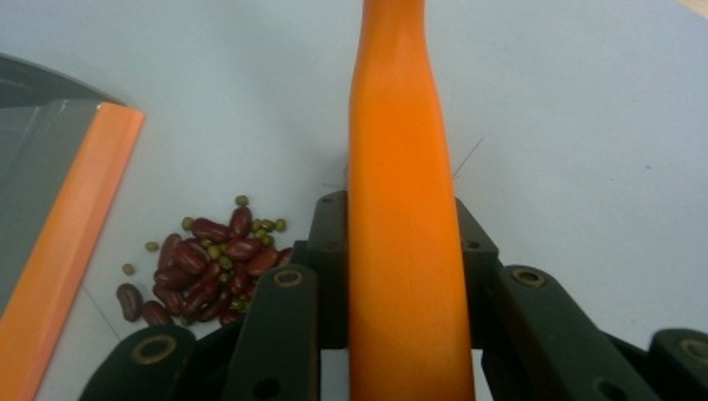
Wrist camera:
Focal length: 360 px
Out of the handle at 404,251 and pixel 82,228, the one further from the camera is pixel 82,228.
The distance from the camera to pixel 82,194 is 5.4 in.
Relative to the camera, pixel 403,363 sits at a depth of 2.6 in.
